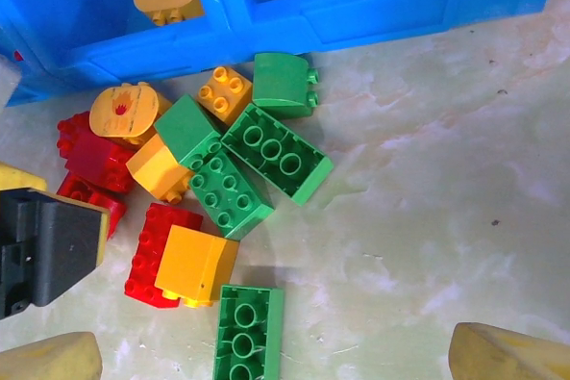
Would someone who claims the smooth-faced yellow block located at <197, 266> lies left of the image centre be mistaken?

no

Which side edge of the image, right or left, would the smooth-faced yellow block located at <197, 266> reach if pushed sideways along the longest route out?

right

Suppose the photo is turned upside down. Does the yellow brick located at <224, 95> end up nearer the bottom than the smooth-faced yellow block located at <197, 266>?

yes

